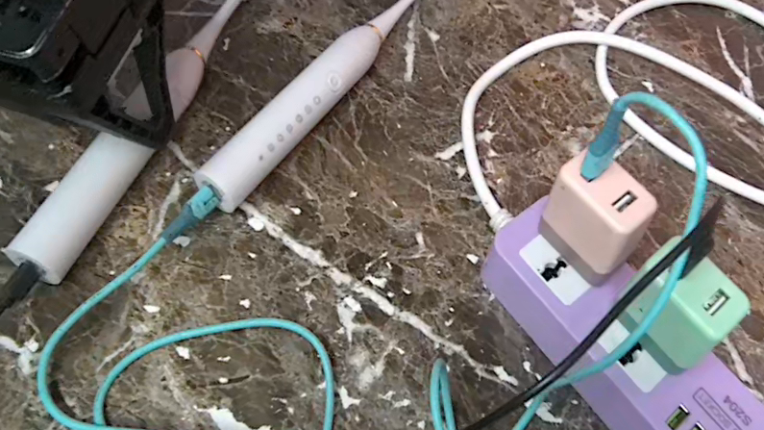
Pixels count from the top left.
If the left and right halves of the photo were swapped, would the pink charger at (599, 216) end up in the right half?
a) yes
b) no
b)

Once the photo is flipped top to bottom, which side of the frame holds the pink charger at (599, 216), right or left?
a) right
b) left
a)

